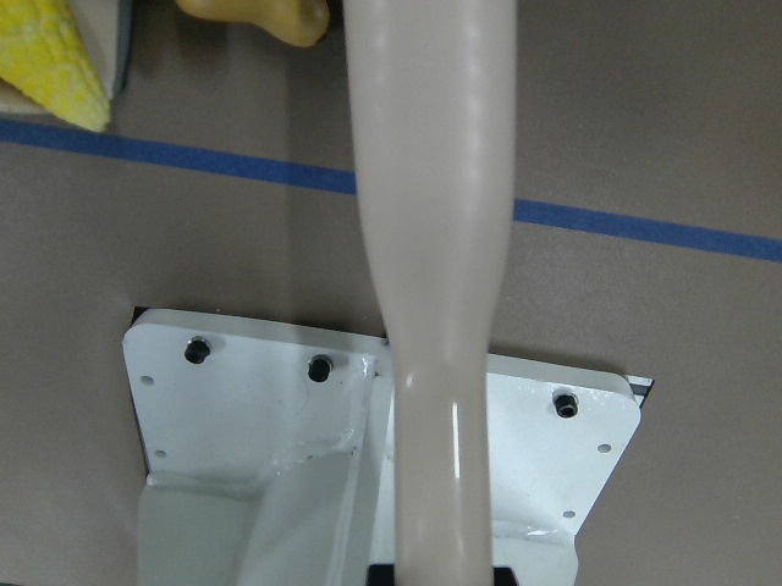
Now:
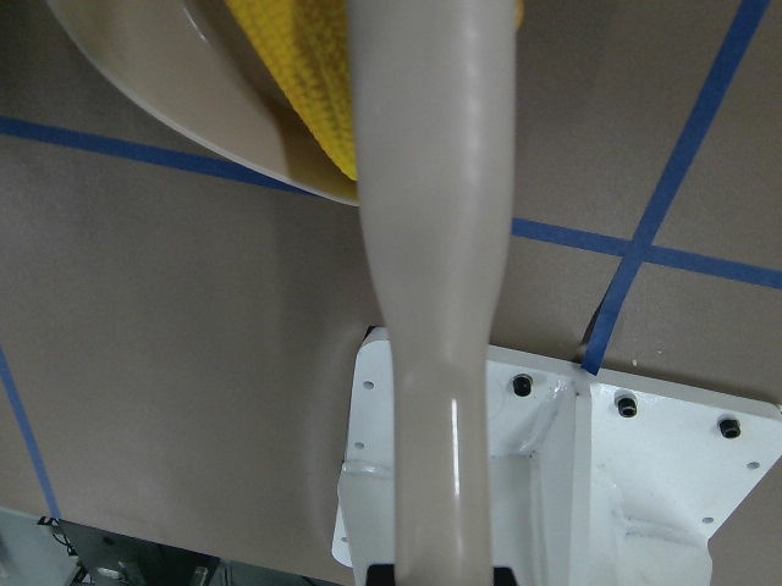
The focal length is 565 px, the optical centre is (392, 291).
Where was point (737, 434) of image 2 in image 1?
[574, 411]
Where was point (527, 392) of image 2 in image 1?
[324, 377]
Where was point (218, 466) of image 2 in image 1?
[18, 489]
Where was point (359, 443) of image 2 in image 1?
[160, 451]
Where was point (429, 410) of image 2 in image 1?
moved
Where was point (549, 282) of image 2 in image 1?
[329, 239]
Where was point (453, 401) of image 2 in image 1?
moved
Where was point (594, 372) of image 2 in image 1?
hidden
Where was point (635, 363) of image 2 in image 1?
hidden
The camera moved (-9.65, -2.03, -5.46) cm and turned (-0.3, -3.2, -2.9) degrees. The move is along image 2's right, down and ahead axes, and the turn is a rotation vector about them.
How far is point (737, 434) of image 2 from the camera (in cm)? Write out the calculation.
Match in image 1: (574, 411)
Lens distortion: small
With the camera's turn undone = (574, 411) rotated by (0.3, 3.2, 2.9) degrees = (603, 420)
Shift in x = 603 − 737 = -134 px
Pixels from centre = 603 − 392 = 211 px
Depth = (focal length × move right − pixels from centre × move ahead) ÷ shift = (565 × (-9.65) − 211 × (-5.46)) ÷ (-134) = (-5452.25 − (-1152.06)) ÷ (-134) = -4300.19 ÷ (-134) = 32.1 cm
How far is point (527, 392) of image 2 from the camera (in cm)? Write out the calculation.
Match in image 1: (324, 377)
Lens distortion: small
With the camera's turn undone = (324, 377) rotated by (0.3, 3.2, 2.9) degrees = (352, 371)
Shift in x = 352 − 527 = -175 px
Pixels from centre = 352 − 392 = -40 px
Depth = (focal length × move right − pixels from centre × move ahead) ÷ shift = (565 × (-9.65) − (-40) × (-5.46)) ÷ (-175) = (-5452.25 − 218.4) ÷ (-175) = -5670.65 ÷ (-175) = 32.4 cm
